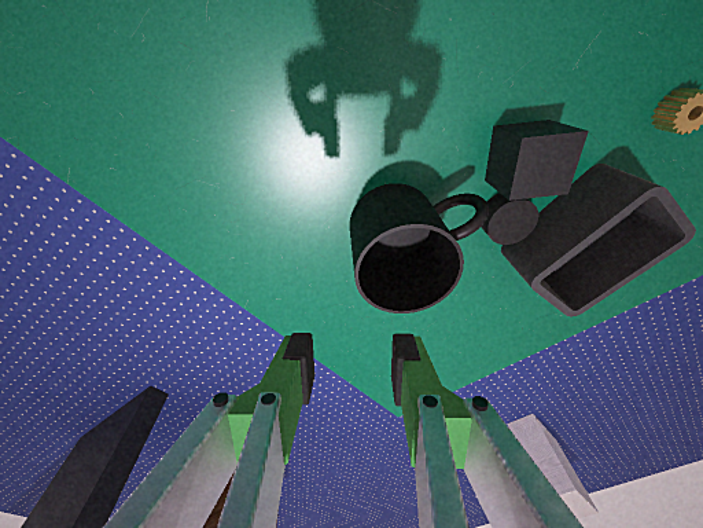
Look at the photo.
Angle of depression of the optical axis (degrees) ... 56
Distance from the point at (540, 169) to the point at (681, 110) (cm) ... 12.9
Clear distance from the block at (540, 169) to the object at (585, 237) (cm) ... 3.7
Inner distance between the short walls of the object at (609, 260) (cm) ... 10.7
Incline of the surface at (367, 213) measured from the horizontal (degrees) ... 90
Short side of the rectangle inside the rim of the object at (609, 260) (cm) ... 6.6
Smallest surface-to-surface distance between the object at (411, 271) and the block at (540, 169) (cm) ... 1.9
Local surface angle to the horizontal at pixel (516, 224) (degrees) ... 0
